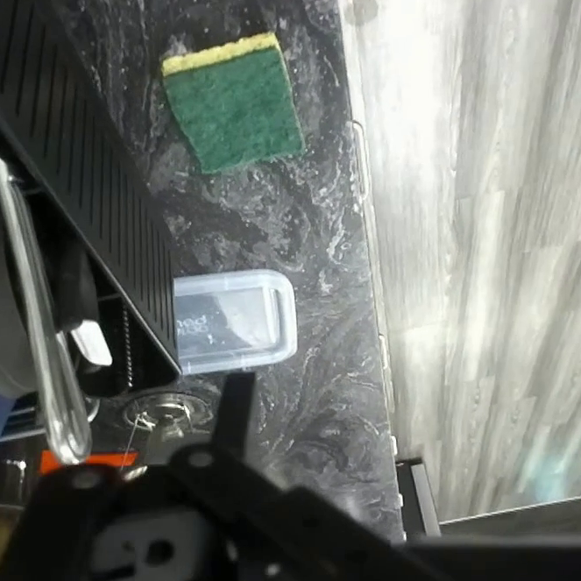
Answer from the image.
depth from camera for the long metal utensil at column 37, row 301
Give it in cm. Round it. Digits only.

23

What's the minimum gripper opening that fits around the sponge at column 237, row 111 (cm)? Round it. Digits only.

7

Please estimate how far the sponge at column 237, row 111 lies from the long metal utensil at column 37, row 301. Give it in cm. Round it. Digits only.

21

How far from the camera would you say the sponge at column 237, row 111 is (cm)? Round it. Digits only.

39

